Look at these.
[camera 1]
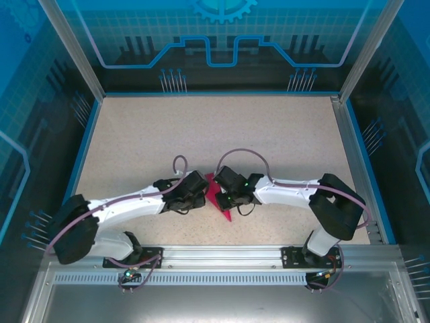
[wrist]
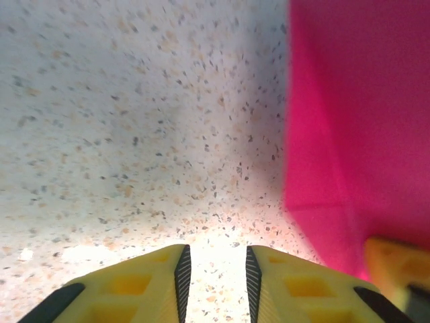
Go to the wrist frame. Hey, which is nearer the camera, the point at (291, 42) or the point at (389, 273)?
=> the point at (389, 273)
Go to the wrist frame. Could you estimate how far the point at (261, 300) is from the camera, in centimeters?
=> ~7.1 cm
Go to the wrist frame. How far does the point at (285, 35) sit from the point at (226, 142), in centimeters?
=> ~6.5 cm
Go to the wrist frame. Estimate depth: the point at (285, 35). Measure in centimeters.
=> ~13.9 cm
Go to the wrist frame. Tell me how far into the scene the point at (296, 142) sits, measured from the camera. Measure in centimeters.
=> ~14.6 cm
